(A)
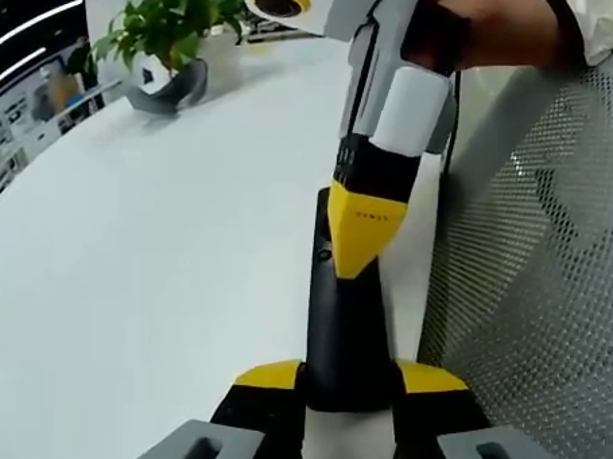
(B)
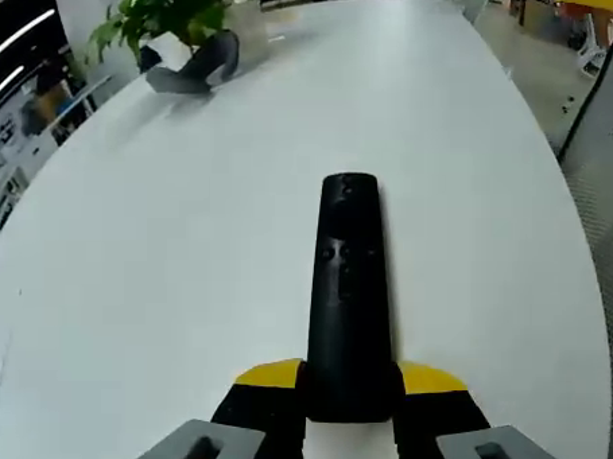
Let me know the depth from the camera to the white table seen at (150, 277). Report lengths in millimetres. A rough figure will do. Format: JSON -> {"value_mm": 199}
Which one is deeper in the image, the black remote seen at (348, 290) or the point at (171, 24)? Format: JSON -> {"value": "point at (171, 24)"}
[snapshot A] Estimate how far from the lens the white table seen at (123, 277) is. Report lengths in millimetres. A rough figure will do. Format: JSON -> {"value_mm": 193}
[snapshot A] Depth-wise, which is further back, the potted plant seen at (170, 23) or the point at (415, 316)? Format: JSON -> {"value": "potted plant seen at (170, 23)"}
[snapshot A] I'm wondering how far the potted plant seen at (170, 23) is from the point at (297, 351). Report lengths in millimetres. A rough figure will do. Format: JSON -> {"value_mm": 602}
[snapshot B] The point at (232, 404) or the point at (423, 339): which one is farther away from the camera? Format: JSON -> {"value": "point at (423, 339)"}
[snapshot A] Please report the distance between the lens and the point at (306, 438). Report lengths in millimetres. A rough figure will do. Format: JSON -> {"value_mm": 105}
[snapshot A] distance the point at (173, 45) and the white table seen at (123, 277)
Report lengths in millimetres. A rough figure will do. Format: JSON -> {"value_mm": 496}
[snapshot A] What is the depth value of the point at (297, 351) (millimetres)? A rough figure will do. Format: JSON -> {"value_mm": 141}
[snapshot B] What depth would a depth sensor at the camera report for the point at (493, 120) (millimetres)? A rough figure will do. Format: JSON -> {"value_mm": 219}
